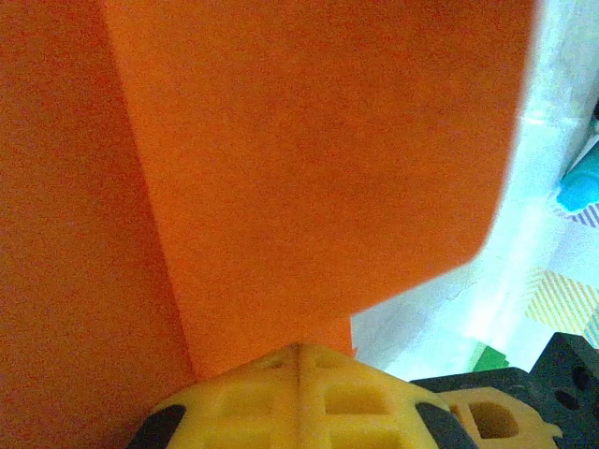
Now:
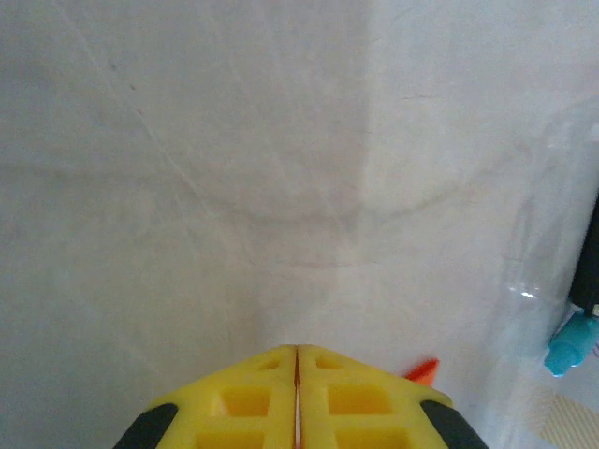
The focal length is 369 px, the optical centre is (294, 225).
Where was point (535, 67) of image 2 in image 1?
out of view
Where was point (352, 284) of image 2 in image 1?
out of view
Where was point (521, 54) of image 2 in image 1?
out of view
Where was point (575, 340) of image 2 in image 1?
[597, 171]
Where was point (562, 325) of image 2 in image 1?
[577, 162]
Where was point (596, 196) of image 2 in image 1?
out of view
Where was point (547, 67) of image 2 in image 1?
out of view
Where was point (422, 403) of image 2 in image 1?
on the gripper
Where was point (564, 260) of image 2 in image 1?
out of view
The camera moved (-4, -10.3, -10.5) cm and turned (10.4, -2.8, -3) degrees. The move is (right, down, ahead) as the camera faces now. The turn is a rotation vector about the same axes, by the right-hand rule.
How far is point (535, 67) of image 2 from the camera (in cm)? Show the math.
Match in image 1: out of view, so can't triangulate
Depth by eye ~ 16.6 cm
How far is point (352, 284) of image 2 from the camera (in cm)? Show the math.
Match in image 1: out of view, so can't triangulate
Depth by eye ~ 11.8 cm
